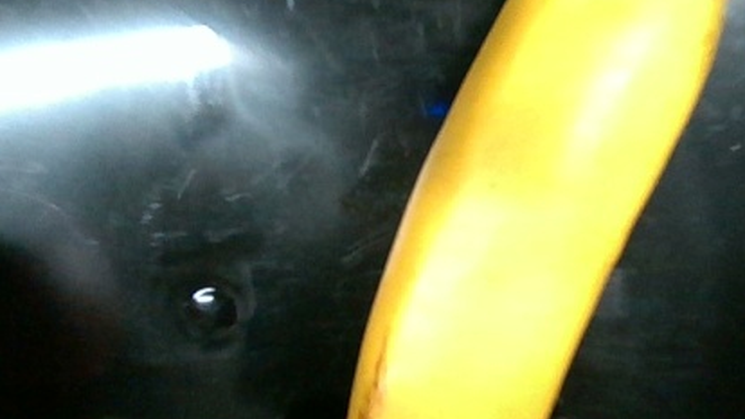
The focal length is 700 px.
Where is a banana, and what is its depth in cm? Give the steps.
Position in the image: (511, 295)
Edge pixels: (404, 216), (602, 286)
Apparent span = √((602 − 404)² + (286 − 216)²) = 210 px
Actual span ≈ 3.6 cm
Distance from the camera = focal length × actual span ÷ apparent span = 700 × 3.6 ÷ 210 = 12.0 cm
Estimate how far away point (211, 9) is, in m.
0.138
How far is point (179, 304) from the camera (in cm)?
14.9
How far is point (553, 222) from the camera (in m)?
0.112
